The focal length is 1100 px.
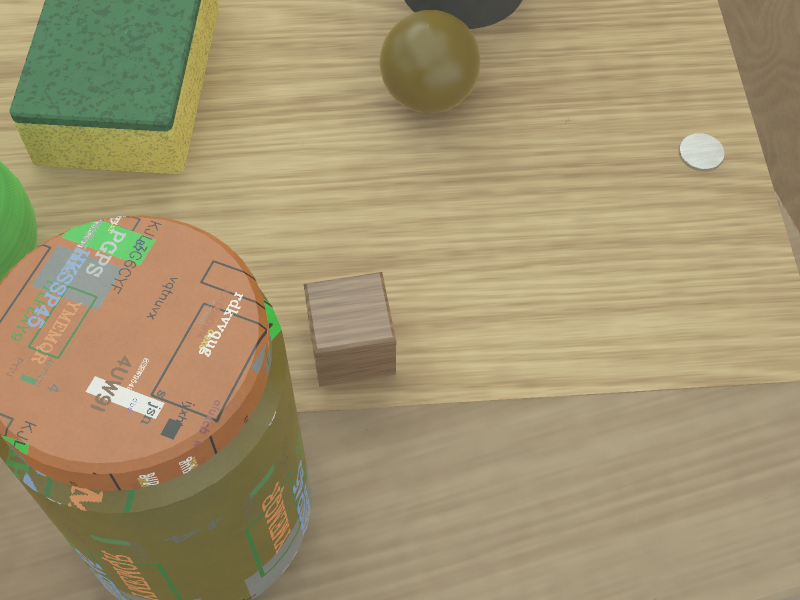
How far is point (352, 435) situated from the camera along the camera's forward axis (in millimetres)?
405

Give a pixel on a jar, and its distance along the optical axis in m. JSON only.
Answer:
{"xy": [153, 409], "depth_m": 0.267}

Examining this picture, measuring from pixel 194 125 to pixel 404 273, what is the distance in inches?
4.63

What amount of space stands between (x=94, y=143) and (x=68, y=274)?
6.85 inches

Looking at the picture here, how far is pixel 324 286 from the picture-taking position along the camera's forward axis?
0.402m

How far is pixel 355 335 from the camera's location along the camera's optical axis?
0.391 metres

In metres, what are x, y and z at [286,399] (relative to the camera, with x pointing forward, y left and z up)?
(0.301, 0.031, -0.027)

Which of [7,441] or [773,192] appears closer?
[7,441]

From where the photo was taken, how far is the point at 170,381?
27.1 cm

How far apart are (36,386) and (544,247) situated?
0.233m

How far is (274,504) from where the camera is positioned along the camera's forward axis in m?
0.324

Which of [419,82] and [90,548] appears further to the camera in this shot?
[419,82]

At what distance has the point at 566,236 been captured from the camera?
44.8 centimetres

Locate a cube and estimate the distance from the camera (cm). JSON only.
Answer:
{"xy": [351, 329], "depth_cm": 39.3}

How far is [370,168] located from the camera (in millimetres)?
465

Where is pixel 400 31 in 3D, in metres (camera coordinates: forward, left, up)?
(0.453, 0.000, 0.110)

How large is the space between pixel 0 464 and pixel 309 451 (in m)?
0.111

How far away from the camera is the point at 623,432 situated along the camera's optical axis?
0.406 meters
